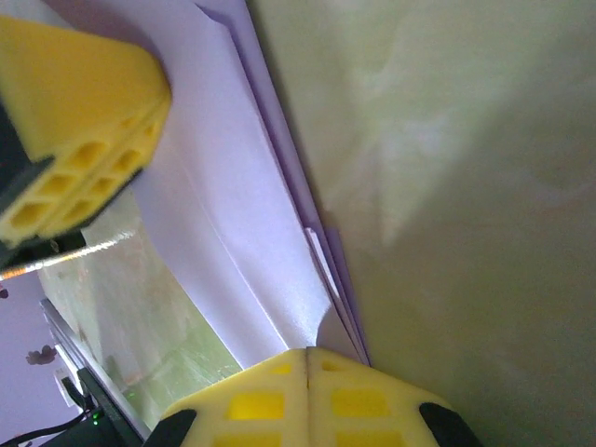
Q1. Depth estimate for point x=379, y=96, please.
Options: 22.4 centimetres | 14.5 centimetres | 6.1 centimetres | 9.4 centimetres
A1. 6.1 centimetres

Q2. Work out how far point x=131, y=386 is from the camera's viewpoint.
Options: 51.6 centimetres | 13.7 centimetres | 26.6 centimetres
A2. 26.6 centimetres

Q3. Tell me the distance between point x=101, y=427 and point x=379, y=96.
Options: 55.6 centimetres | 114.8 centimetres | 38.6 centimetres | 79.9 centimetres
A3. 38.6 centimetres

